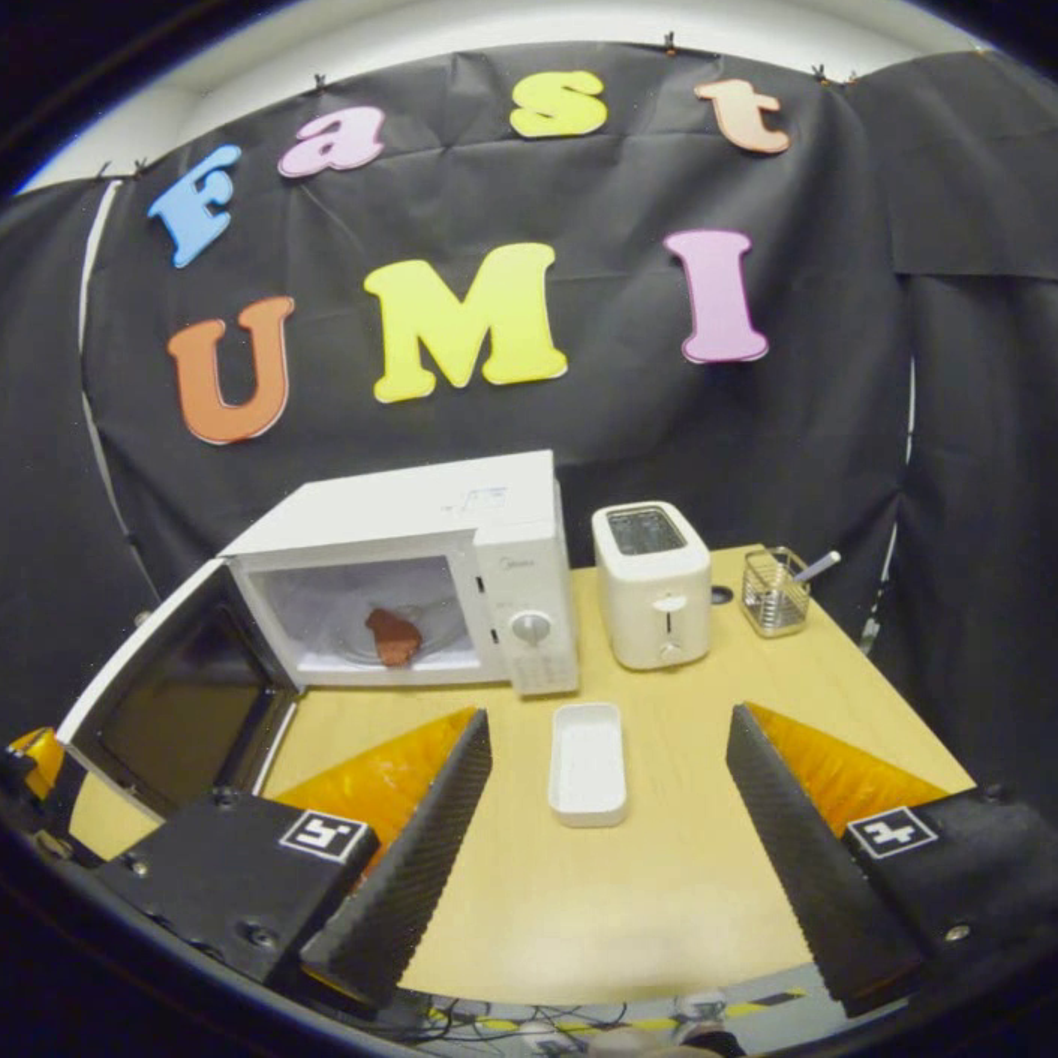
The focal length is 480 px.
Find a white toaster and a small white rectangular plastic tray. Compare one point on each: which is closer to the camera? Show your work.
White toaster: at (654, 558), depth ≈ 55.8 cm
Small white rectangular plastic tray: at (588, 726), depth ≈ 47.8 cm
Depths: 47.8 < 55.8
Closer: small white rectangular plastic tray
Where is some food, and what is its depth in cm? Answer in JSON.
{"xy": [394, 633], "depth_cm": 61.1}
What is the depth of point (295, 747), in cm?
46.2
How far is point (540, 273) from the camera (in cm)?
75.7
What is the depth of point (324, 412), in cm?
76.1
